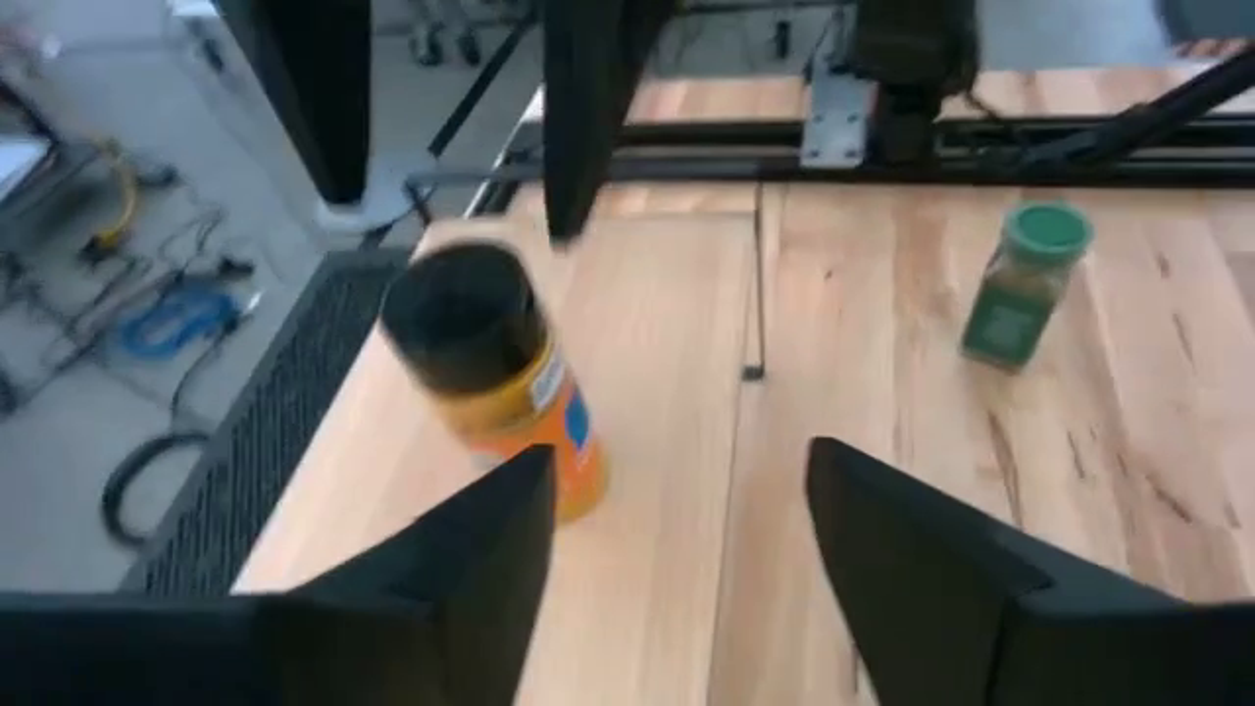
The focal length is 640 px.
(1) What does the green-lidded jar @ <1048, 234> measure lengthwise? Measure in inches.
Solution: 4.4 in.
